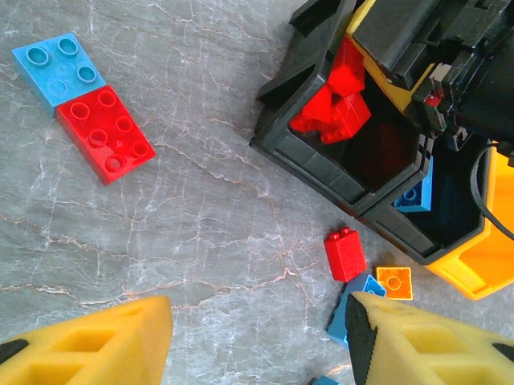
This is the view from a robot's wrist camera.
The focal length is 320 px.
Question: From the camera's view, to reach the blue brick seen at (417, 195), which way must the red brick seen at (105, 135) travel horizontally?
Answer: right

Question: Is the blue brick seen at (417, 195) at a larger or smaller distance from the camera than the red brick seen at (105, 135)? Say farther or closer.
Answer: farther

Question: On screen, relative to the red brick seen at (105, 135), is the blue brick seen at (417, 195) up or down?
Answer: down

